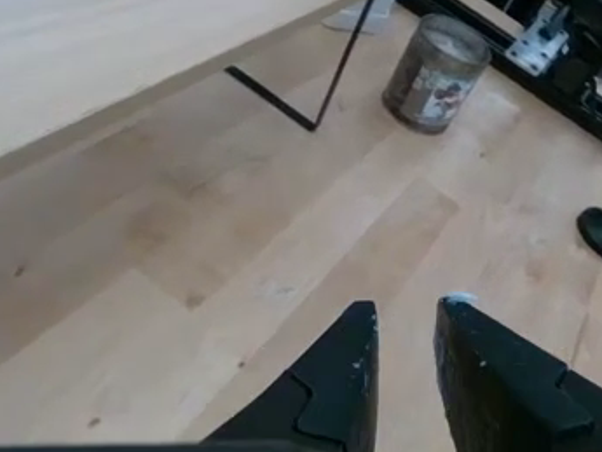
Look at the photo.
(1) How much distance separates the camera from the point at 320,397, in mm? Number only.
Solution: 68
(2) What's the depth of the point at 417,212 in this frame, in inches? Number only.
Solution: 18.9
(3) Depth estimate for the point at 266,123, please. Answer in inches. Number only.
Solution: 19.3
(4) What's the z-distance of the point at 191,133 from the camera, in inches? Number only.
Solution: 17.9
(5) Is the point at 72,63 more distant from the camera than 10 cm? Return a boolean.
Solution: true
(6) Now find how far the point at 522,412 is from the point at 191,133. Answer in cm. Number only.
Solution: 41.7
